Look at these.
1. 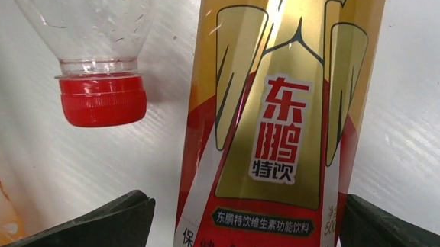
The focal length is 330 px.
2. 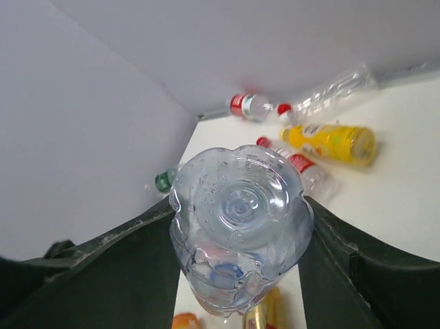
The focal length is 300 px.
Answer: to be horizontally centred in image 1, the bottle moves left.
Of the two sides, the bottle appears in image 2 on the right.
